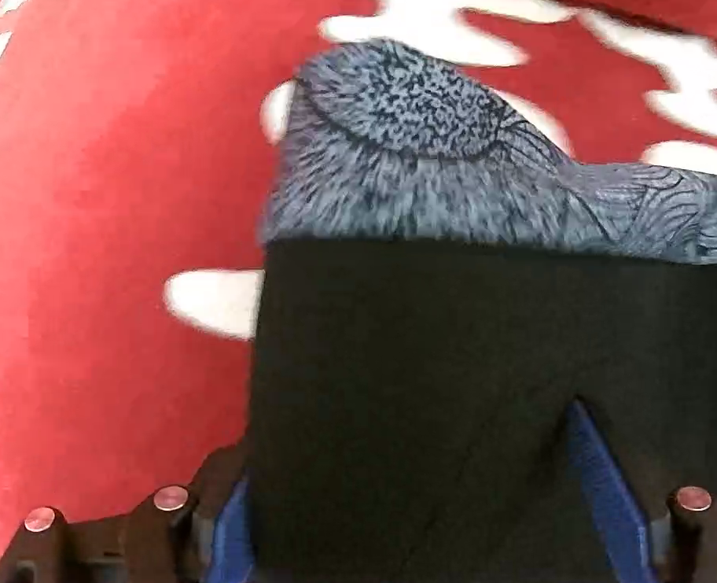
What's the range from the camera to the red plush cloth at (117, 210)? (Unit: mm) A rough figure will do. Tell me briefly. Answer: 181 millimetres.
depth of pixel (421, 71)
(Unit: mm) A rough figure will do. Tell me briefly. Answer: Depth: 118 millimetres.
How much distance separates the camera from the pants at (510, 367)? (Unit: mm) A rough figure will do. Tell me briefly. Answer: Close to 119 millimetres.
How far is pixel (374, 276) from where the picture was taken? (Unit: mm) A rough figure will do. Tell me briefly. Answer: The camera is 115 millimetres from pixel (374, 276).
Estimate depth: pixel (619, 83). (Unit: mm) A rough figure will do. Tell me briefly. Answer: It's roughly 232 millimetres from the lens.
